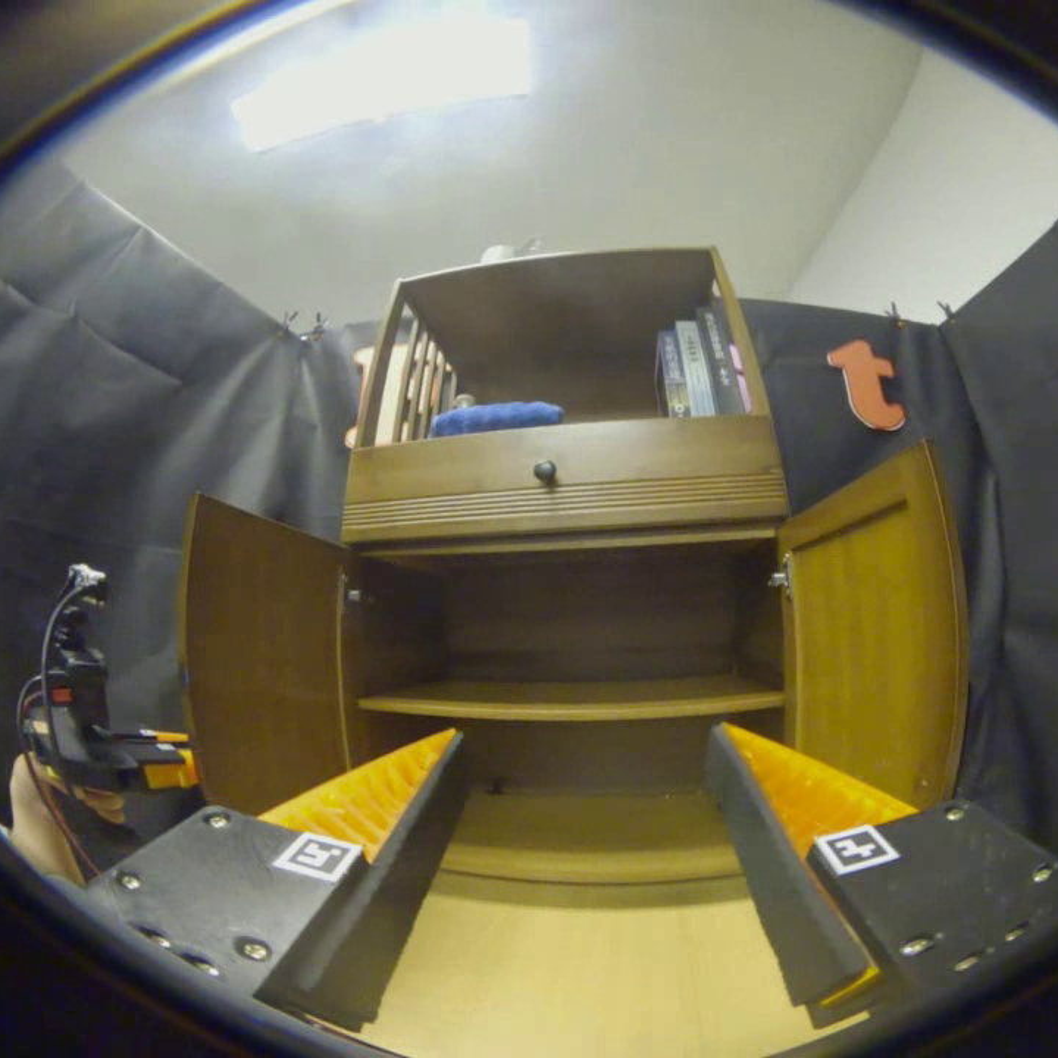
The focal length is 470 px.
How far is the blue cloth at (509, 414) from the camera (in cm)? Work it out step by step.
Physical size ≈ 17.8 cm
Edge pixels: (432, 424), (560, 409)
Size in the image = √((560 − 432)² + (424 − 409)²) = 129 px
Depth = focal length × physical size ÷ size in the image = 470 × 17.8 ÷ 129 = 64.9 cm
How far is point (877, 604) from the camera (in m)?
0.319
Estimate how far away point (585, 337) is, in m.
0.938
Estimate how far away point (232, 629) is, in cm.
34.6
